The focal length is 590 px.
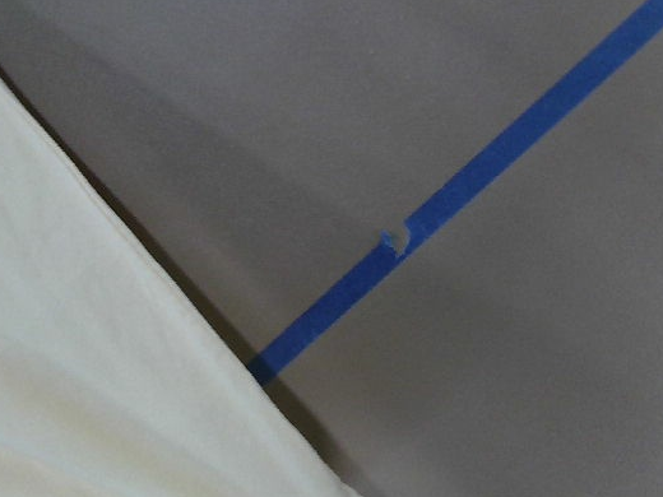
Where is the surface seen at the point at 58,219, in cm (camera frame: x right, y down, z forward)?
(-10.5, -1.1, 22.3)

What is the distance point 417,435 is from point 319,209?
0.292 feet

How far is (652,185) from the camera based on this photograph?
7.80 inches

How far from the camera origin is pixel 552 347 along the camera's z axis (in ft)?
0.680

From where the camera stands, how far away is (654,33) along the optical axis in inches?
7.64

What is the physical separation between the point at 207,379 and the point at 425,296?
83 millimetres

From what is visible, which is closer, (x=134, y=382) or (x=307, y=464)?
(x=307, y=464)

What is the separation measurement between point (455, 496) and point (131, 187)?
0.542 ft

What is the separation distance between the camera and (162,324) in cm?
21.6

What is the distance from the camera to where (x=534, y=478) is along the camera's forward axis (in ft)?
0.695

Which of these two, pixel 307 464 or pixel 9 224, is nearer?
pixel 307 464

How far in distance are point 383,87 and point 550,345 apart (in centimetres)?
10.7

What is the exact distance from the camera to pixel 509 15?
19.9 cm

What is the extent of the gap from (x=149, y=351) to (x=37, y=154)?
0.088 metres

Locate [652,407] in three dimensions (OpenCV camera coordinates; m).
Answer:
(0.109, 0.054, 0.205)

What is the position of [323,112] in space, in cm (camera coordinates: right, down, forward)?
(-0.3, -4.9, 21.0)

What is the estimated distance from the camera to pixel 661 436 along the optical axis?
0.205 metres

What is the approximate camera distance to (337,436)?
0.721ft

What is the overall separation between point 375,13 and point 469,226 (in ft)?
0.267

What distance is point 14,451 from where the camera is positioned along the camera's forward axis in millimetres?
224
